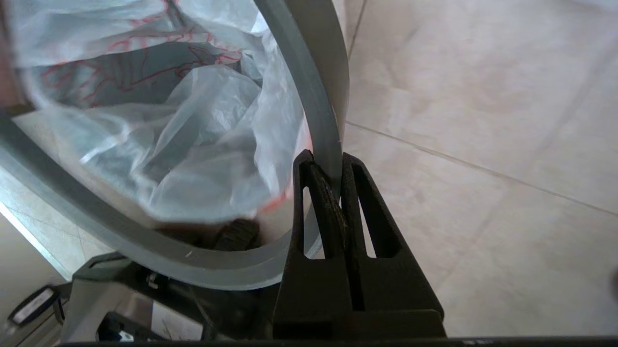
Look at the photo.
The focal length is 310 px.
Point column 405, row 153 is at a depth of 49 centimetres.
From the viewpoint of this photo, point column 110, row 306 is 47 centimetres away.
In this image, the depth of point column 211, row 317 is roughly 45 centimetres.
